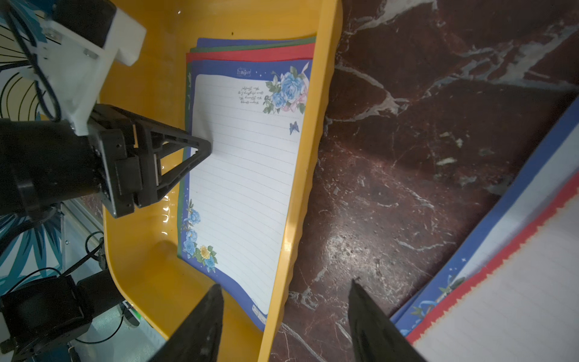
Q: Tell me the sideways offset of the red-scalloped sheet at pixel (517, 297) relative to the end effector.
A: Right 15.4cm
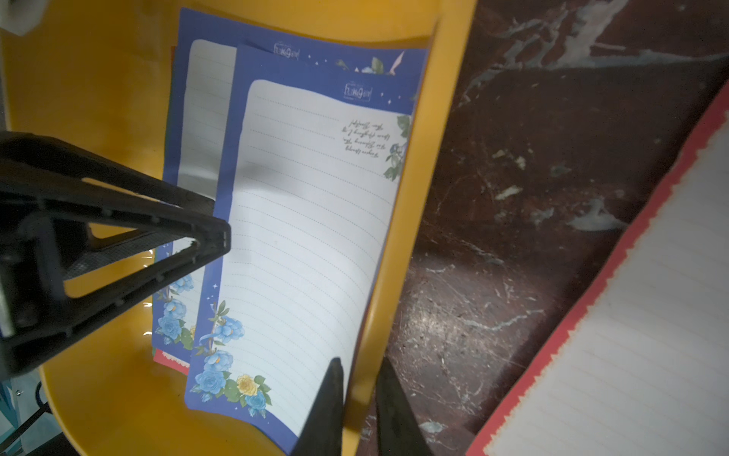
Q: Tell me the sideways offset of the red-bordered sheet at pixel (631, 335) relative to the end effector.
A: Right 12.0cm
